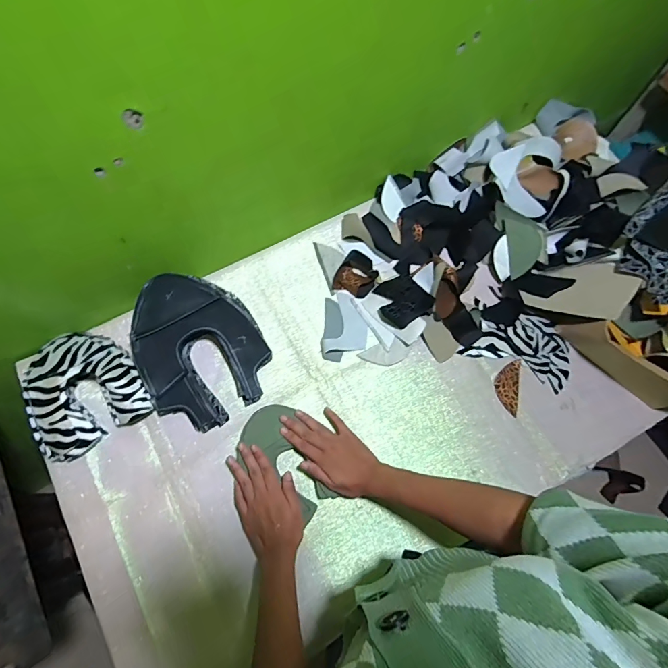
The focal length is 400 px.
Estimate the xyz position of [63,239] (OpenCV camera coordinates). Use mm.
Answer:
(-351, -123, 525)

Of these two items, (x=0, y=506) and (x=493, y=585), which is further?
(x=0, y=506)

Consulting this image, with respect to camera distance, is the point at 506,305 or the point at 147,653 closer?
the point at 147,653

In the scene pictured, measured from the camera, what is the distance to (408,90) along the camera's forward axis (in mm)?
647

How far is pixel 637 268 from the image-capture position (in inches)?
25.38

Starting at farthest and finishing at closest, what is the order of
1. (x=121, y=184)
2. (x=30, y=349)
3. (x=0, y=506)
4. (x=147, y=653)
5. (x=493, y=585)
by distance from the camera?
(x=30, y=349), (x=0, y=506), (x=147, y=653), (x=121, y=184), (x=493, y=585)

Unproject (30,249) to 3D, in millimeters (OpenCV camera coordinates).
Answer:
(-385, -107, 513)

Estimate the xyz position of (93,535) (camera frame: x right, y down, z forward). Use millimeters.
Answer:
(-355, 297, 596)

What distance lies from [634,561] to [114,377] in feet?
2.12

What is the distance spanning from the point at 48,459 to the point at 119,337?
21.5cm

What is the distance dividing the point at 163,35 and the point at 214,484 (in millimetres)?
579

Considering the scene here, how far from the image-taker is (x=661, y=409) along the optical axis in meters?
0.68

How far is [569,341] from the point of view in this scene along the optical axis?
719 millimetres

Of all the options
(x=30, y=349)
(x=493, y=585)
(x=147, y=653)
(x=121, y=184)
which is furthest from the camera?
(x=30, y=349)

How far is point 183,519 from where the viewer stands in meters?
0.62

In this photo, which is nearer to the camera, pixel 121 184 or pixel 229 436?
pixel 121 184

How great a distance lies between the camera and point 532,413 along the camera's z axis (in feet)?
2.25

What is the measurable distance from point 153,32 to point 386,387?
0.55 m

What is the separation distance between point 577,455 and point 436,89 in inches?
25.38

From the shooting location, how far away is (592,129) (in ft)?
2.65

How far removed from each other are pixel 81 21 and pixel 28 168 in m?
0.16

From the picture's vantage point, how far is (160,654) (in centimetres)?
55.2

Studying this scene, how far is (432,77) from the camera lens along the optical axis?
0.64 metres
